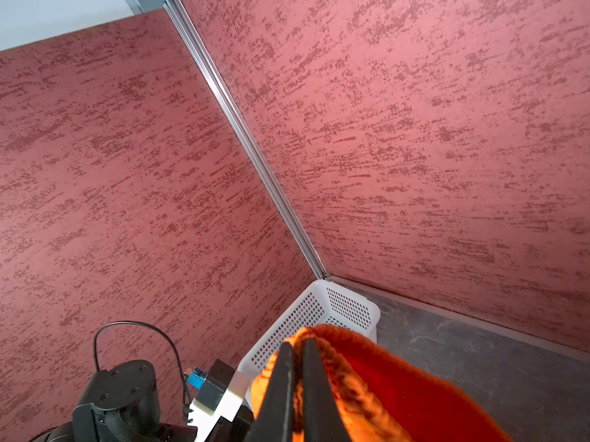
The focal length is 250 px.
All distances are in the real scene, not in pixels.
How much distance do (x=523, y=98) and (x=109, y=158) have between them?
79.0 centimetres

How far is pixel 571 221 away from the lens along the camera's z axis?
355 millimetres

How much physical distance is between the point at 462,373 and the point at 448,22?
1.931 ft

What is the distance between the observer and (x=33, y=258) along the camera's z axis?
1.718ft

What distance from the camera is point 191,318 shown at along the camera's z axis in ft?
2.389

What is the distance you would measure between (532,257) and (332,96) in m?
0.445

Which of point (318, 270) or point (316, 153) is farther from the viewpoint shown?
point (318, 270)

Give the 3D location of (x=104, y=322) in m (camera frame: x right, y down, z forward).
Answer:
(-0.460, 0.229, 0.605)

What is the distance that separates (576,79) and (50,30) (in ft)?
3.091

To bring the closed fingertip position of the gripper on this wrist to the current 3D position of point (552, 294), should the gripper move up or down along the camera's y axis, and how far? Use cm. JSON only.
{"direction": "down", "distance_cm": 7.2}

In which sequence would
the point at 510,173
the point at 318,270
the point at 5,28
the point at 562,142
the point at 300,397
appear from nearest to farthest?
the point at 300,397 < the point at 562,142 < the point at 510,173 < the point at 5,28 < the point at 318,270

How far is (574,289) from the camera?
1.341 ft

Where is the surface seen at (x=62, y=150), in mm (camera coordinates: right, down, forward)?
(-515, -147, 544)

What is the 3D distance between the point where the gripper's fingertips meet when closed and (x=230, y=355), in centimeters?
82.0

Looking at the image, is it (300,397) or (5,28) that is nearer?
(300,397)

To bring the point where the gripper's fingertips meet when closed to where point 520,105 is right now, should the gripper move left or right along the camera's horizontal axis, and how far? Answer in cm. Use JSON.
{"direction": "right", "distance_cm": 29.0}

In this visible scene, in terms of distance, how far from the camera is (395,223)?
0.590 metres

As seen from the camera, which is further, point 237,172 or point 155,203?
point 237,172

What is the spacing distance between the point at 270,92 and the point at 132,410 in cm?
60.4

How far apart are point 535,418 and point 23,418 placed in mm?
981

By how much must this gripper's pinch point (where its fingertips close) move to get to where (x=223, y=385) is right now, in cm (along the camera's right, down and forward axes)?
(-7.1, 10.7, 15.8)

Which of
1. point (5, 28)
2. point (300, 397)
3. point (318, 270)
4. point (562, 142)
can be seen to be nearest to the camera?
point (300, 397)

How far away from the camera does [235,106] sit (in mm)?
747

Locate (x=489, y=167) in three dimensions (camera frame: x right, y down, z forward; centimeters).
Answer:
(30.2, -7.8, 38.2)

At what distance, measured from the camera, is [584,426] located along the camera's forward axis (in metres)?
0.389

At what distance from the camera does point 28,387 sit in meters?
0.530

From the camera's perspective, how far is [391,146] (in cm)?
47.4
